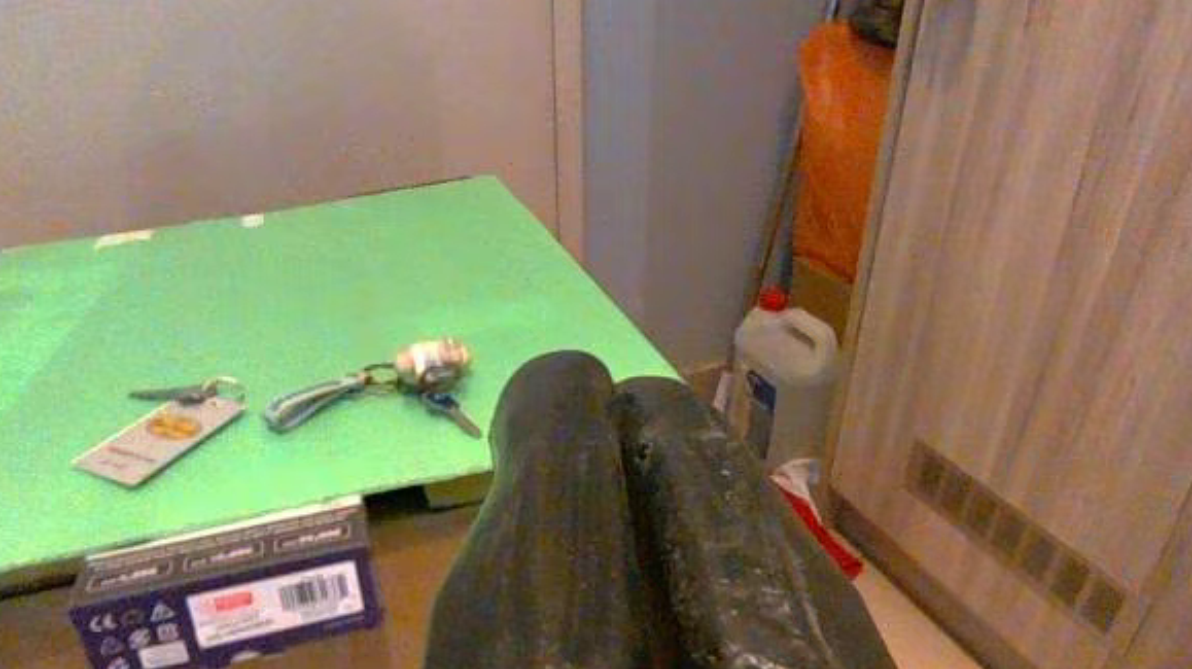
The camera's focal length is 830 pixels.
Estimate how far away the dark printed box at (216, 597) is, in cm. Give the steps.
Actual span ≈ 12.8 cm
Opposite edges: (78, 631), (370, 560)
Span in pixels = sqrt((370 - 78)^2 + (631 - 560)^2) = 301 px
Depth = focal length * actual span / span in pixels = 830 * 12.8 / 301 = 35.3 cm
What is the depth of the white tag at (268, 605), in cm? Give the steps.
Actual span ≈ 7.4 cm
Opposite edges: (193, 622), (359, 585)
Span in pixels = sqrt((359 - 193)^2 + (622 - 585)^2) = 170 px
Depth = focal length * actual span / span in pixels = 830 * 7.4 / 170 = 36.1 cm
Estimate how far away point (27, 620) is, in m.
0.422
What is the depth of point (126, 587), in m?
0.364
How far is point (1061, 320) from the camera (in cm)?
73.1
